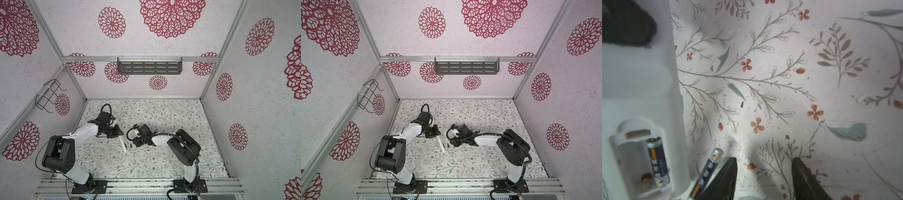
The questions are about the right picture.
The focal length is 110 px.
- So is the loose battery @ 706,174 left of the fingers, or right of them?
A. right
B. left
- B
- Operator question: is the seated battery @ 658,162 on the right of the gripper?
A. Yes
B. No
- B
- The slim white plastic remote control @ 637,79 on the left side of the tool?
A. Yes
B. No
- A
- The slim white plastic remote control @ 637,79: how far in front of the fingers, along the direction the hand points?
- 6 millimeters
